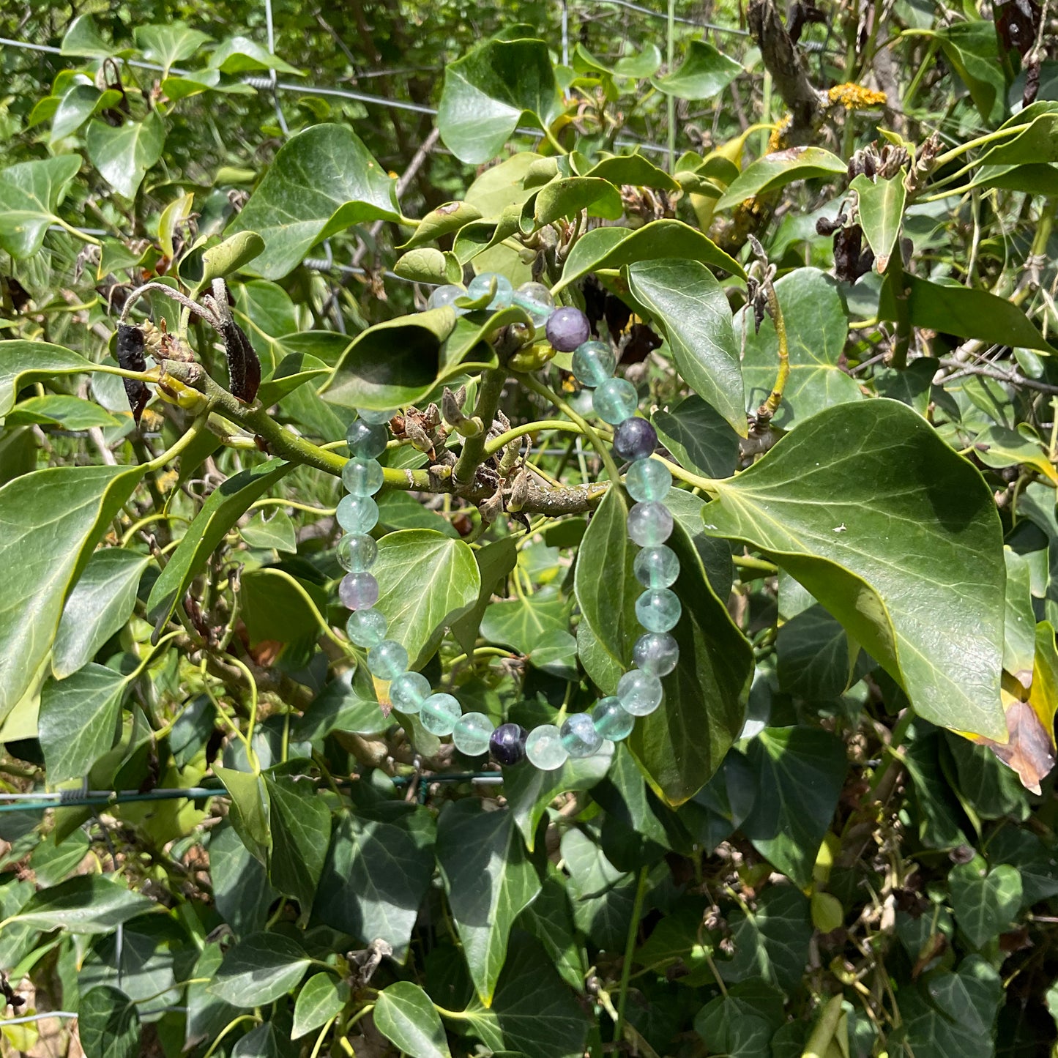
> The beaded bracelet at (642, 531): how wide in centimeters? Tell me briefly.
Just about 6.2 centimeters.
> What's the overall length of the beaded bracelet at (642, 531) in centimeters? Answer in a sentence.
It comes to about 8.8 centimeters.
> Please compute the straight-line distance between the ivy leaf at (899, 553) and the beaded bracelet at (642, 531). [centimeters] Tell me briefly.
Somewhere around 4.6 centimeters.
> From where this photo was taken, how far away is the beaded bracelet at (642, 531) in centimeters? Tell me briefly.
About 24.2 centimeters.
